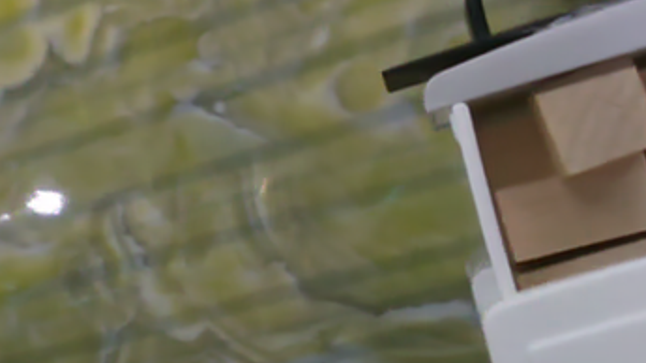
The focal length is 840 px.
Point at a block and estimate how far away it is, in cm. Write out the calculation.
Pixel: (594, 109)
Endpoints: (580, 73), (613, 159)
Apparent size = √((613 − 580)² + (159 − 73)²) = 92 px
True size ≈ 2.9 cm
Distance = focal length × true size / apparent size = 840 × 2.9 / 92 = 26.5 cm
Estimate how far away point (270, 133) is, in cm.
47.9
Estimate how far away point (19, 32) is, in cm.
51.2
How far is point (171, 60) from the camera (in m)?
0.490
